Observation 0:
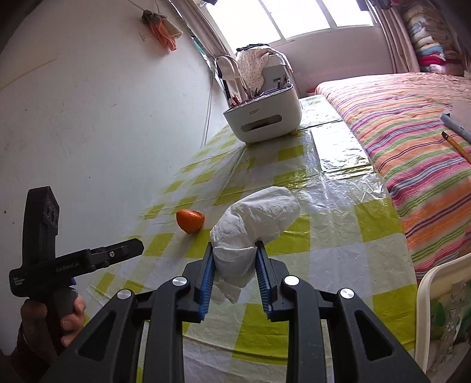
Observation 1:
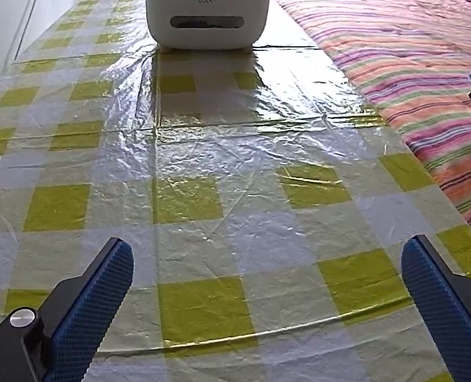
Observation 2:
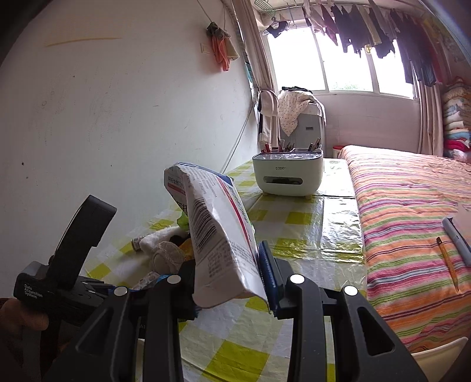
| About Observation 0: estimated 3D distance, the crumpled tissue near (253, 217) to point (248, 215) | 3 millimeters. |
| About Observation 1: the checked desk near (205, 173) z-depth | 329 millimeters. |
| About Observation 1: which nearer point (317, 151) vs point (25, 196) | Point (25, 196). |
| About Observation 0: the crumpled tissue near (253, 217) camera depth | 117 millimeters. |
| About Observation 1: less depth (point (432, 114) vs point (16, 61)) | Point (432, 114). |
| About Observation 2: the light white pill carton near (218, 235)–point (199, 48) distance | 1293 millimeters. |
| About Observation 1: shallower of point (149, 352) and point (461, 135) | Point (149, 352). |
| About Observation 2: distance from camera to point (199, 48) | 856 millimeters. |
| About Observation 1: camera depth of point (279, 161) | 347 millimeters. |
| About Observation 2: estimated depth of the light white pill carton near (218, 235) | 80 millimeters. |
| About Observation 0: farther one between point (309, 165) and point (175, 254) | Point (309, 165). |
